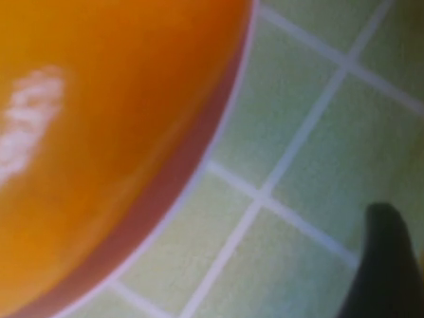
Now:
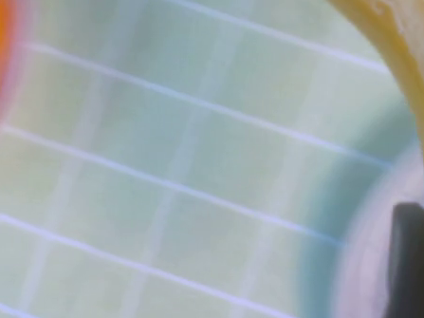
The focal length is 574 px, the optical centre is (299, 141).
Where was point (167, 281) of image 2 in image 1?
out of view
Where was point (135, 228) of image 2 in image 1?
out of view
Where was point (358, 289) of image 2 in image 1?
out of view
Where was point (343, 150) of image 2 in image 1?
out of view
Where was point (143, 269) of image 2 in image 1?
out of view
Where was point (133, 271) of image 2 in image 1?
out of view
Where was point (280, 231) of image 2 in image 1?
out of view
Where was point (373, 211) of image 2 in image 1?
out of view
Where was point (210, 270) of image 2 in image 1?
out of view
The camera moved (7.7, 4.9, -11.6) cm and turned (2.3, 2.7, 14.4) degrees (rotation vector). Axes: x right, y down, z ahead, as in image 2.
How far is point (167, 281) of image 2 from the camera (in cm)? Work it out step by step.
Same point in image 1: out of view, so can't triangulate
Depth by eye ~ 27.5 cm
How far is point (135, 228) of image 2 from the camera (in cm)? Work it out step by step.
Same point in image 1: out of view, so can't triangulate
Depth by eye ~ 27.7 cm
